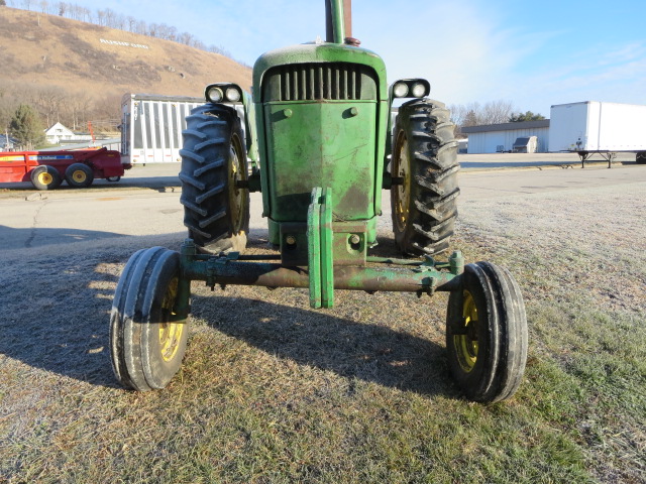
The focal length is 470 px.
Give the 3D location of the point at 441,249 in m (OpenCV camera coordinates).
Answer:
(1.14, 0.07, 4.45)

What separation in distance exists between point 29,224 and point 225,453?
846cm

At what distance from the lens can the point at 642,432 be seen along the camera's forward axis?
7.45ft

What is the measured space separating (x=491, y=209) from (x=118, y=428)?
787 centimetres

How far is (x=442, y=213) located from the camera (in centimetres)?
406

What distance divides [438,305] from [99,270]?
347cm

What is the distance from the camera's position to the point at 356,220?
120 inches

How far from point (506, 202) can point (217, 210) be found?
790 centimetres

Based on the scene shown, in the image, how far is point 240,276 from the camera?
2715 mm

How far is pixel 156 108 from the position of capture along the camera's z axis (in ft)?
54.5

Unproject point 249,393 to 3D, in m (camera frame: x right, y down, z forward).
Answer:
(-0.42, 0.87, 2.65)

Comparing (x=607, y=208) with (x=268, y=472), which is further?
(x=607, y=208)

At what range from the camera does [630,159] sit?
115 ft

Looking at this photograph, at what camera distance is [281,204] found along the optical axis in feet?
9.93

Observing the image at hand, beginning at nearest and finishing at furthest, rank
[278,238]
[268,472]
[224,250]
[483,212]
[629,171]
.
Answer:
[268,472] < [278,238] < [224,250] < [483,212] < [629,171]

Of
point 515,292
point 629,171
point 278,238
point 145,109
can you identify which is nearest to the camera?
point 515,292

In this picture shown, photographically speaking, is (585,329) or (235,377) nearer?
(235,377)

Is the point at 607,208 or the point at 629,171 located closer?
the point at 607,208

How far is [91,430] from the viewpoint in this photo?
2.32 meters

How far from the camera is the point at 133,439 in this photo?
226cm

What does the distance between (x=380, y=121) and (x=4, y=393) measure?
108 inches

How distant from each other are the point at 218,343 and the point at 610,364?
255 cm

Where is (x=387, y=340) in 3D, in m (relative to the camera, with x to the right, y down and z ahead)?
(0.45, 0.70, 3.30)
